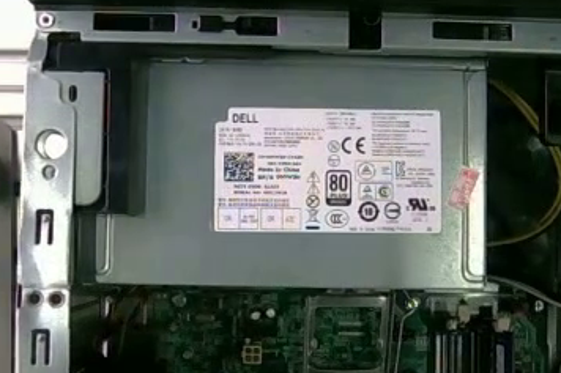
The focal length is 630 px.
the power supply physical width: 7.8 centimetres
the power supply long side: 11.6 centimetres
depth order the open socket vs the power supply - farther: the open socket
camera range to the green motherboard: 35.1 centimetres
